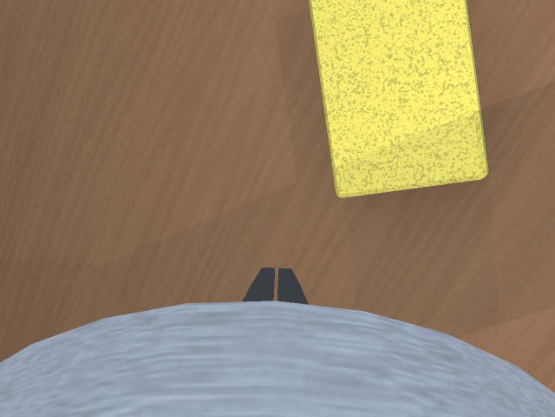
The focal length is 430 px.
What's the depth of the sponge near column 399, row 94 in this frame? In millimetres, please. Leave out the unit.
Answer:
190
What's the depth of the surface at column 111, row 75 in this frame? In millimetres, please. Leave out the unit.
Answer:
316
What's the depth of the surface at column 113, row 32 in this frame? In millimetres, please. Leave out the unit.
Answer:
312
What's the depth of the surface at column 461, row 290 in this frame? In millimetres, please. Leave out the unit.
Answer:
214
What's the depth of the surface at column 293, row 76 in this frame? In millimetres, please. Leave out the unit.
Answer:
247
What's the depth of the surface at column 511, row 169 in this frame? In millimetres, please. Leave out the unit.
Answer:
200
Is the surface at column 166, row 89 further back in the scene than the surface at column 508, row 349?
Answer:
yes
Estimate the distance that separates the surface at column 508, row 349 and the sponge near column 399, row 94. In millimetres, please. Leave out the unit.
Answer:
133
